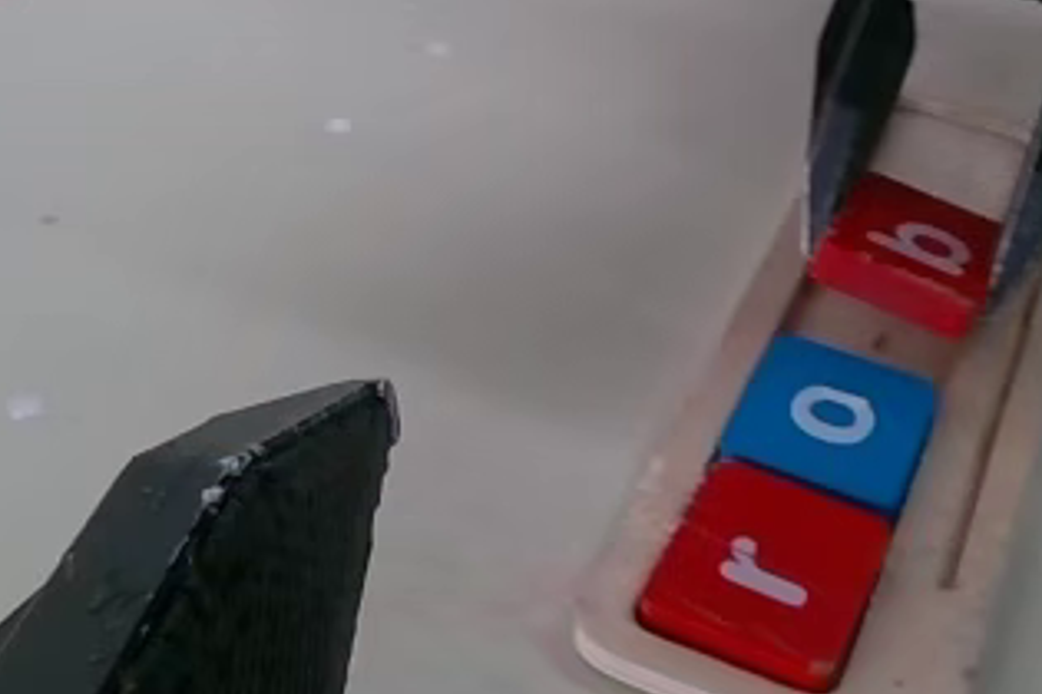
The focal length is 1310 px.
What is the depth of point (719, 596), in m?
0.20
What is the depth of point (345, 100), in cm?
28.2
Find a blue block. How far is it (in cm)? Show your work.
Pixel: (835, 421)
Endpoints: (745, 390), (920, 452)
Size in pixels = sqrt((920 - 745)^2 + (452 - 390)^2) = 186 px
True size ≈ 3.1 cm
Depth = focal length * true size / size in pixels = 1310 * 3.1 / 186 = 21.8 cm
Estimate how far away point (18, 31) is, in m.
0.29
